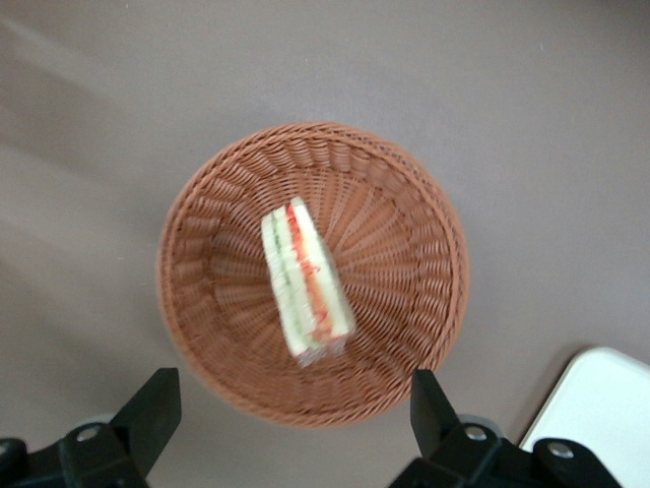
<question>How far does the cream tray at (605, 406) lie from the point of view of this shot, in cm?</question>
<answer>The depth is 44.0 cm.</answer>
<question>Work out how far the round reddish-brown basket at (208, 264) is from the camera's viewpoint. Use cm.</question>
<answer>Roughly 40.8 cm from the viewpoint.</answer>
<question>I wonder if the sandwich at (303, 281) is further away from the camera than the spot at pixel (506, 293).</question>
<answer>No</answer>
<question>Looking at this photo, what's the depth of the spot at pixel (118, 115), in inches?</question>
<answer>Somewhere near 15.9 in.</answer>
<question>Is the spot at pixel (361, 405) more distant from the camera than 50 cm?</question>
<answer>No</answer>
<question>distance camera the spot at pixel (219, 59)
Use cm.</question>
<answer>About 39.4 cm.</answer>
